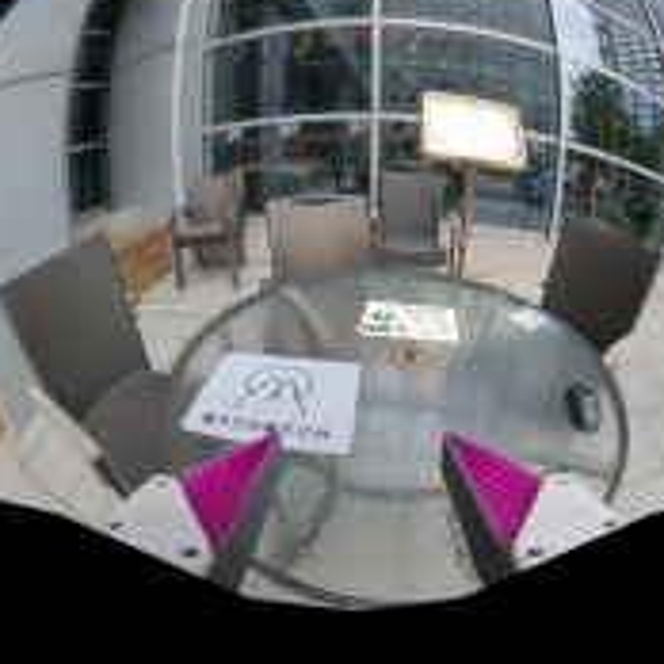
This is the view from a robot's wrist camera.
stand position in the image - (475,135)
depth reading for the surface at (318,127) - 2.76 m
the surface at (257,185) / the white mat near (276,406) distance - 3.23 m
